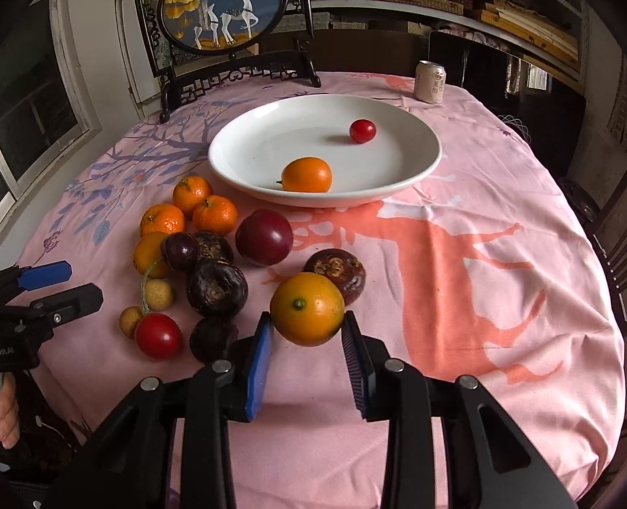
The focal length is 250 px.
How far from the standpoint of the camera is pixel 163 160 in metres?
0.309

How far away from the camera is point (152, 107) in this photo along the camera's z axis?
1.137 m

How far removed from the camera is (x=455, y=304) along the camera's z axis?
14.9cm

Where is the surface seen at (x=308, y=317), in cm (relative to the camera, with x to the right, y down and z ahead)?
(-0.2, 2.7, 10.4)

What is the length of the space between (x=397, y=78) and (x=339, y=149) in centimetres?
51.2

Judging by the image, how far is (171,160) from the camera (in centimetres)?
30.6

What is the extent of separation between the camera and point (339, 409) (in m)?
0.115

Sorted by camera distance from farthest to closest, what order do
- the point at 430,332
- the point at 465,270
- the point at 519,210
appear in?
the point at 519,210 → the point at 465,270 → the point at 430,332

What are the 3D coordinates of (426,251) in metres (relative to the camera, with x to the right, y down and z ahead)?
(0.087, -0.003, 0.179)

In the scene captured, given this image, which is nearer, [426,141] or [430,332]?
[430,332]

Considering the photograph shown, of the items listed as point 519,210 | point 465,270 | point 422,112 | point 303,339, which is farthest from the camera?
point 422,112

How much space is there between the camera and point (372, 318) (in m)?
0.152

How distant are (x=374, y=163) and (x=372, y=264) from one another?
0.421ft

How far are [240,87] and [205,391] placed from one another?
0.679 m

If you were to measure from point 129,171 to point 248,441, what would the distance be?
0.411 metres

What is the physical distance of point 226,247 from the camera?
0.562 ft

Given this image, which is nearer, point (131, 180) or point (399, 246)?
point (399, 246)

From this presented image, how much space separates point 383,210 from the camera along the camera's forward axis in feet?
0.694

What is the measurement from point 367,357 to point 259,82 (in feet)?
2.297

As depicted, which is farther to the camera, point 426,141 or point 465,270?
point 426,141

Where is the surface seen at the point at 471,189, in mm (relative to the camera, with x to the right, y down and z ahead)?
(167, -69, 222)

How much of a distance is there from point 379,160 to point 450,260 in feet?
0.447

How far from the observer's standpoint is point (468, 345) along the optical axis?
0.131m
